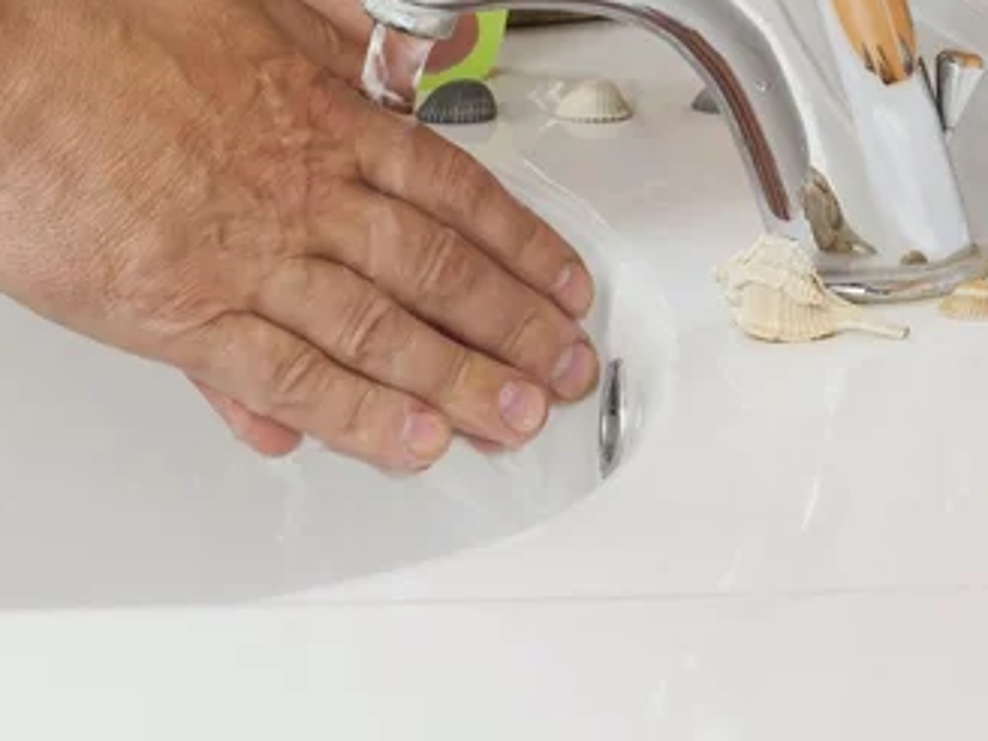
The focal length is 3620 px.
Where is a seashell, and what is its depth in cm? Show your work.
Pixel: (790, 296)
Edges: (718, 269), (902, 338)
Size in pixels = sqrt((902 - 718)**2 + (338 - 269)**2) = 197 px
Real size ~ 5.2 cm
Distance = focal length * real size / size in pixels = 3620 * 5.2 / 197 = 95.6 cm
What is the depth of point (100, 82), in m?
0.994
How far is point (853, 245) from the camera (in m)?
0.981
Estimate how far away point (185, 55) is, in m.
1.031
